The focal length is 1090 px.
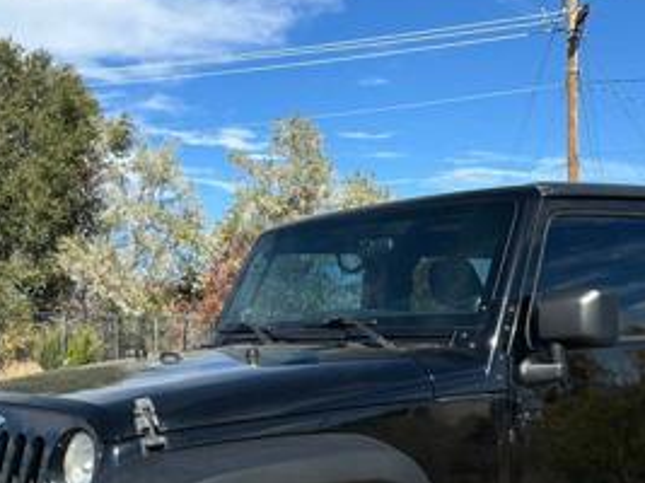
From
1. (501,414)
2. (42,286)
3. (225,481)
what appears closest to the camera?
(225,481)

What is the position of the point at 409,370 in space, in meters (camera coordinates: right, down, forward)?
(0.27, 0.40, 3.35)

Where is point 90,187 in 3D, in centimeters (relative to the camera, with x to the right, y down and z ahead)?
(-827, -192, 3889)

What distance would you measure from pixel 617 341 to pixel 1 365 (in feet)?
63.0

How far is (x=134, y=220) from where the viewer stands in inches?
1553

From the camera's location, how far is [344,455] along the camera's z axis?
2930mm

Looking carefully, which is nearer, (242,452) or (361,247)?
(242,452)

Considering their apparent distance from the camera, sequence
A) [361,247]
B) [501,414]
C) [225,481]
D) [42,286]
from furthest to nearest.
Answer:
[42,286]
[361,247]
[501,414]
[225,481]

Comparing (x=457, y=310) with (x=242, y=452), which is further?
(x=457, y=310)

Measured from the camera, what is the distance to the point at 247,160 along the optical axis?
4337cm

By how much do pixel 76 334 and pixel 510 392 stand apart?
801 inches

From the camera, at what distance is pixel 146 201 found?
132 ft

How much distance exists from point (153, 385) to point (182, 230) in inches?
1468

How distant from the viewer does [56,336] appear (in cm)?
2239

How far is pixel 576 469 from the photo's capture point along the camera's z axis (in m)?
3.67

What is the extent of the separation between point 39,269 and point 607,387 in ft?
99.6

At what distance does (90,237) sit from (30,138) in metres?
6.25

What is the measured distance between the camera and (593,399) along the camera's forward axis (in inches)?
148

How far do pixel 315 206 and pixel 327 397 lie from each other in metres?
39.5

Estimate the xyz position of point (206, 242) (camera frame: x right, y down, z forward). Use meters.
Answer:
(-4.31, 0.06, 40.45)

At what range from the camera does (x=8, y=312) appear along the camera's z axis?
23.8m

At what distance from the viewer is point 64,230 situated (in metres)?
34.7
